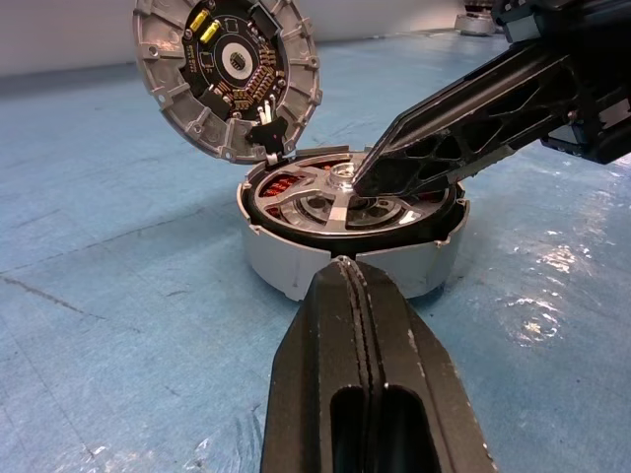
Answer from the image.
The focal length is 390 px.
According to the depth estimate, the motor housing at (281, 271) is 140 millimetres from the camera.
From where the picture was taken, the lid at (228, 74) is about 172 millimetres away.
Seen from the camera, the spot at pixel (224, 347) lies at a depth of 132 millimetres.
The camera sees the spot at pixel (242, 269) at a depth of 169 millimetres.
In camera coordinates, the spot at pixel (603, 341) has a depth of 135 millimetres.
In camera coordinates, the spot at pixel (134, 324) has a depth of 141 millimetres.
